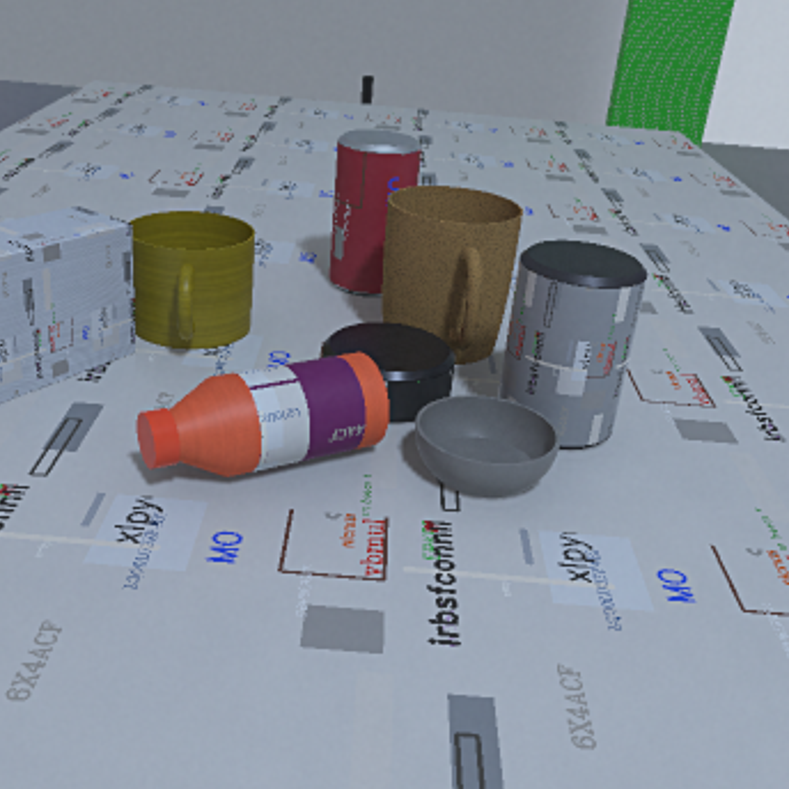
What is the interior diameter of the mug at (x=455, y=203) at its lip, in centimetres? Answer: 9.1
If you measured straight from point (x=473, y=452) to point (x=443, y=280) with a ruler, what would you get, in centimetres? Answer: 13.9
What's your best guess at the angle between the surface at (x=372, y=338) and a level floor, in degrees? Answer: 0
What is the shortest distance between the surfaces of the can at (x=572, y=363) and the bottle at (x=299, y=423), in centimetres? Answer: 8.7
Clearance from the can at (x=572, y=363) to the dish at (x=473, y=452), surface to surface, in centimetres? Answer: 0.4
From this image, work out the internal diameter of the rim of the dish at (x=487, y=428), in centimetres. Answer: 7.7
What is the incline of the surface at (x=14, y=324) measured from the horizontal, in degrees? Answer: 90
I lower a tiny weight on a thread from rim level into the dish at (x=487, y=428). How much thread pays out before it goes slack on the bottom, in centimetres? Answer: 2.3
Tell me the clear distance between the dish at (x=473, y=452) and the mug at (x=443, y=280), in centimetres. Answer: 6.4
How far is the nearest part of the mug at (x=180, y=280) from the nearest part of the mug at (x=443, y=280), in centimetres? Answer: 9.1
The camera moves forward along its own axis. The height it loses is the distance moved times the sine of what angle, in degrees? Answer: 26
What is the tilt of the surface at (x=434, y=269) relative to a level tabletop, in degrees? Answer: 89
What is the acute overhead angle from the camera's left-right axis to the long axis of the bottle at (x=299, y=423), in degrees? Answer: 31
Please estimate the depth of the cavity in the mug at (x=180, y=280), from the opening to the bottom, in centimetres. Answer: 6.5
